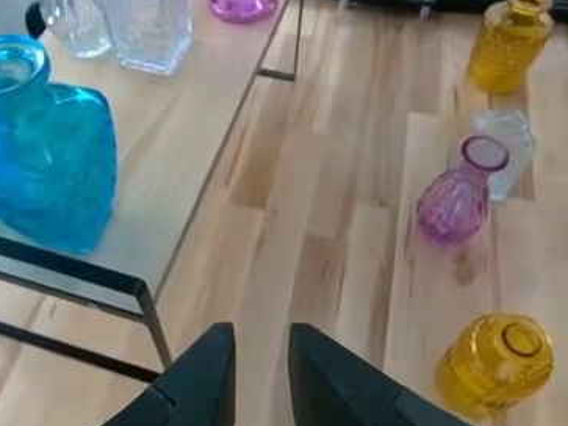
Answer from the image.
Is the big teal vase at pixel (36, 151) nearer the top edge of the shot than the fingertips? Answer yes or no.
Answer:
Yes.
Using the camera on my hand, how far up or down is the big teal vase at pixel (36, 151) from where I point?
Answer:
Go 2.0 cm up.
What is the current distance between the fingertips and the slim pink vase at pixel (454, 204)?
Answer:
38.8 cm in a straight line.
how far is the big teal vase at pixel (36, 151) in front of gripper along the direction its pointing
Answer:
About 15.4 cm along the axis.
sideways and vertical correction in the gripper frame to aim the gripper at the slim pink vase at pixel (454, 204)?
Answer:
You'd move 19.1 cm right and 5.1 cm down.
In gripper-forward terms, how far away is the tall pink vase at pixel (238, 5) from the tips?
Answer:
I'd say 38.3 cm.
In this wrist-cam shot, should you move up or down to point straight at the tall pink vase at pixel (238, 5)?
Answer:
Camera frame says up.
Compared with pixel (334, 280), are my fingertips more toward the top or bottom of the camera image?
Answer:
The fingertips are nearer the bottom of the camera image than pixel (334, 280).
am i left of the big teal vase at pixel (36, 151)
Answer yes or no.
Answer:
No.
